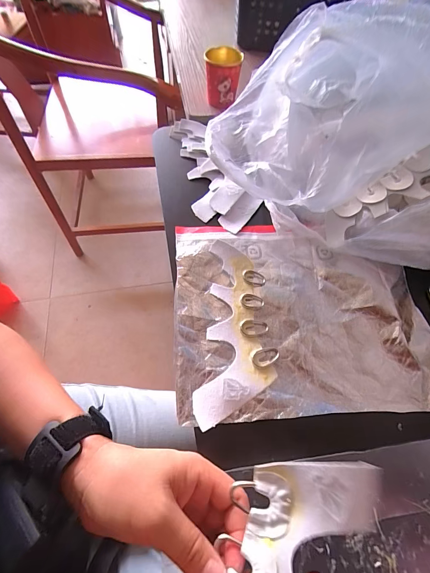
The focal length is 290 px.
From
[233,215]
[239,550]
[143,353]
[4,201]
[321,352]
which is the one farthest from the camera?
[4,201]

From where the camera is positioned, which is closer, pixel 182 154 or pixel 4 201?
pixel 182 154

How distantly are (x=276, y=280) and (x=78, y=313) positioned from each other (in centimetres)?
98.8

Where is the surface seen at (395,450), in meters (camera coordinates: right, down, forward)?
(0.165, 0.150, 0.268)

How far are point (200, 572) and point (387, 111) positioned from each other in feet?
1.705

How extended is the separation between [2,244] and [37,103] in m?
0.621

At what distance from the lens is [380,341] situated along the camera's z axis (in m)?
0.339

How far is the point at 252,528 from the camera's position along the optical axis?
185mm

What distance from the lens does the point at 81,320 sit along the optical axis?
1135 mm

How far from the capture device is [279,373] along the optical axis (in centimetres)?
31.1

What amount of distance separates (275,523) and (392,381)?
0.679 ft

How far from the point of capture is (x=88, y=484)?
18.5 centimetres

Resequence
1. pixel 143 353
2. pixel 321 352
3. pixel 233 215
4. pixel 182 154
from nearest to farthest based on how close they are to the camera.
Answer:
pixel 321 352 → pixel 233 215 → pixel 182 154 → pixel 143 353

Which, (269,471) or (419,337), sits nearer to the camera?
(269,471)

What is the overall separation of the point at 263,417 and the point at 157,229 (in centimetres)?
100.0

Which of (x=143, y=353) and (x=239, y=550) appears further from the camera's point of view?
(x=143, y=353)

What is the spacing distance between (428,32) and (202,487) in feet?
1.639

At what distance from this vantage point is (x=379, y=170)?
1.184 ft

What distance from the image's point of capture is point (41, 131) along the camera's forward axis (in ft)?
3.556

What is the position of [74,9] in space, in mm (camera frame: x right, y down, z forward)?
(-776, -1531, 1627)

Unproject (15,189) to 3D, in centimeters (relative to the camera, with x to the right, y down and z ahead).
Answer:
(-98.8, -48.4, 146.0)

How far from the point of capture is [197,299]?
1.164 feet

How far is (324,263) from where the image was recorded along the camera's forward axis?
1.281 feet
